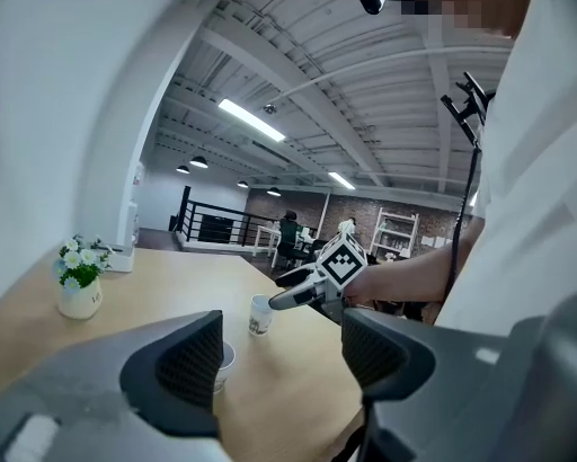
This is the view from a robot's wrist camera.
Between the spot at x=384, y=236 and the spot at x=413, y=129, the one that comes first in depth is the spot at x=413, y=129.
The spot at x=367, y=287 sits 0.31 m from the camera.
The spot at x=352, y=91 sits 1.88 m from the camera.
Of the spot at x=172, y=176 and the spot at x=335, y=268, the one farther from the camera is the spot at x=172, y=176.
Relative to the camera, the spot at x=240, y=308 sits at a depth of 0.55 m.
